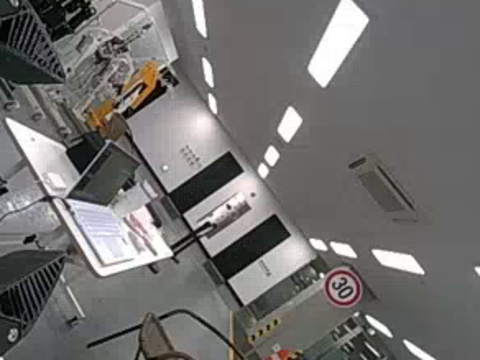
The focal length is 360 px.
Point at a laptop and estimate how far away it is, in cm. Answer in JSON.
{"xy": [112, 166], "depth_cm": 124.3}
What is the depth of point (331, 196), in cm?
571.8
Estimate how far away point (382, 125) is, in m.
3.22
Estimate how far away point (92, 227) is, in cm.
114.1
